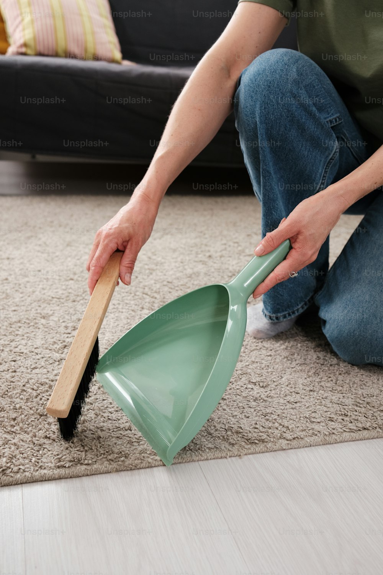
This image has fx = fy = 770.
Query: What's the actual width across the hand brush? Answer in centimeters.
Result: 3.3
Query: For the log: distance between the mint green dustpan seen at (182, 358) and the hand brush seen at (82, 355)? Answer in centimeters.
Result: 14.7
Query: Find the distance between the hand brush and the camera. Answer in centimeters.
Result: 82.2
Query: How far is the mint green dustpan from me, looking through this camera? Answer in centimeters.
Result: 92.4
